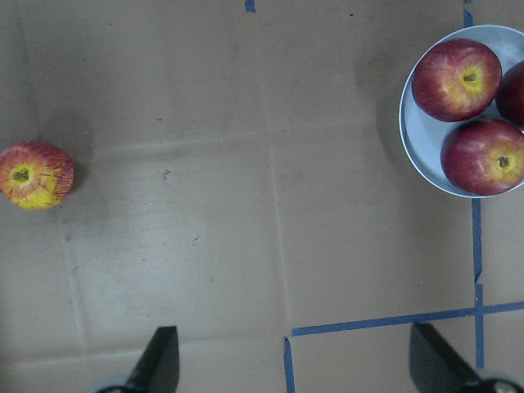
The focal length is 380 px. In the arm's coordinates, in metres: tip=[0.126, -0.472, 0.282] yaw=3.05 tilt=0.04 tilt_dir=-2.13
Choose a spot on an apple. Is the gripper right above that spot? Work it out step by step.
Apple: at (37, 171)
Spot straight below the gripper: (272, 230)
Error right in the image ≈ -0.228 m
Error up in the image ≈ 0.073 m
Image right, in the arm's axes = (cos(yaw), sin(yaw)) = (cos(3.05), sin(3.05)) = (-0.996, 0.091)
Image up, in the arm's axes = (-sin(yaw), cos(yaw)) = (-0.091, -0.996)
Move = error right × image right + error up × image up = -0.228 × (-0.996, 0.091) + 0.073 × (-0.091, -0.996) = (0.220, -0.093) m
Target = tip + move = (0.126, -0.472) + (0.220, -0.093) = (0.346, -0.565) m
Distance to move = √(0.220² + (-0.093)²) = 0.239 m
Lined up (within 0.02 m)? 0.239 ≥ 0.02, so no
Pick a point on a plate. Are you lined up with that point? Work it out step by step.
Plate: at (422, 133)
Spot straight below the gripper: (272, 230)
Error right in the image ≈ 0.168 m
Error up in the image ≈ 0.107 m
Image right, in the arm's axes = (cos(yaw), sin(yaw)) = (cos(3.05), sin(3.05)) = (-0.996, 0.091)
Image up, in the arm's axes = (-sin(yaw), cos(yaw)) = (-0.091, -0.996)
Move = error right × image right + error up × image up = 0.168 × (-0.996, 0.091) + 0.107 × (-0.091, -0.996) = (-0.177, -0.091) m
Target = tip + move = (0.126, -0.472) + (-0.177, -0.091) = (-0.051, -0.563) m
Distance to move = √((-0.177)² + (-0.091)²) = 0.199 m
Lined up (within 0.02 m)? 0.199 ≥ 0.02, so no
